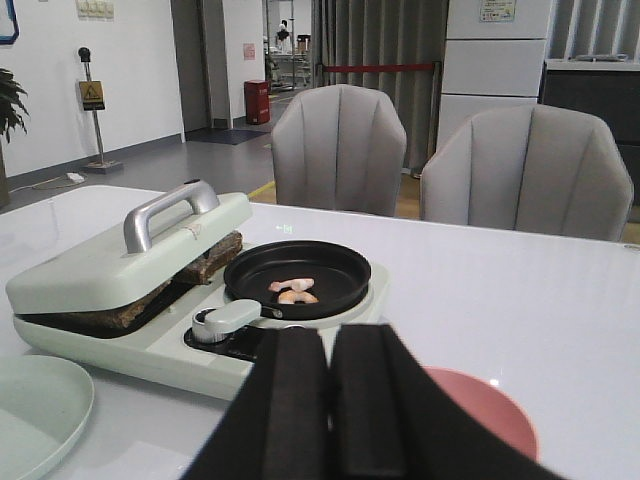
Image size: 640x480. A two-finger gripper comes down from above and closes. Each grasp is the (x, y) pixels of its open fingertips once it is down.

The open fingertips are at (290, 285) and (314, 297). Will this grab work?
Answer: Yes

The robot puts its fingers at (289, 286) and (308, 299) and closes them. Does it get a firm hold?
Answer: Yes

